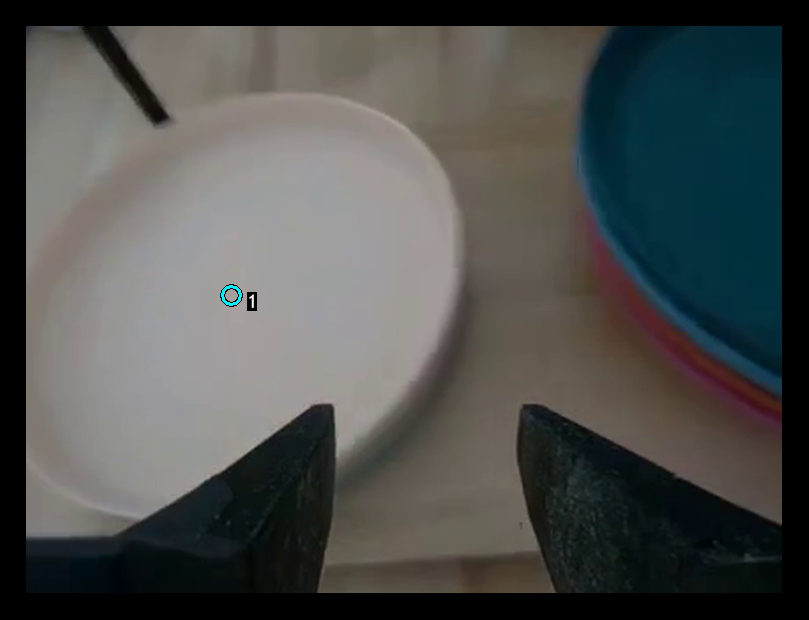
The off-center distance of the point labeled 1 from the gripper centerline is 7 centimeters left.
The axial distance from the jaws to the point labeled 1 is 13 centimeters.
